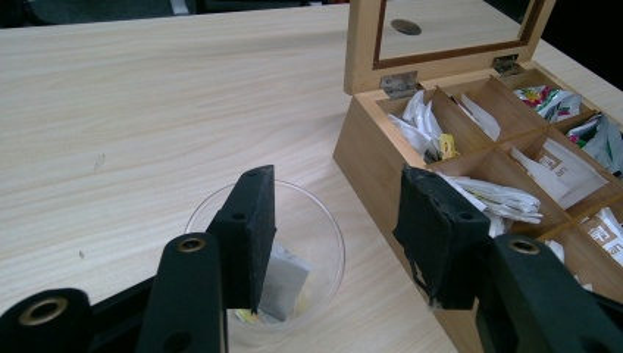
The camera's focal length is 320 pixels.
Of the point at [563, 156] and the cup @ [316, 225], which sits deeper in the scene?
The point at [563, 156] is deeper.
Out of the tea bag @ [284, 283] and the point at [363, 18], which is closer in?
The tea bag @ [284, 283].
Tell me: the point at [262, 80] or the point at [438, 96], which is nearer the camera?
The point at [438, 96] sits closer.
Tell me the distance from the camera to the point at [25, 275]. I need it in millimetres. Roughly is fine.
About 200 millimeters from the camera.
Distance of the point at [128, 231] from the lens, in millimetres? Roughly is fine.
Roughly 228 millimeters from the viewpoint.
If you stretched a string from the cup @ [316, 225] straight to the tea bag @ [284, 283], how long would it be, in millimetres? Roughly is fine.
The distance is about 44 millimeters.
How far away does the point at [462, 103] sit from the point where this was shot, in millimetres? Roughly is fine.
Somewhere near 294 millimeters.
Estimate how far the point at [25, 275] lies from the point at [363, 18] in the physical scene. I need it in millimetres. Roughly is fine.
About 277 millimeters, straight-line.
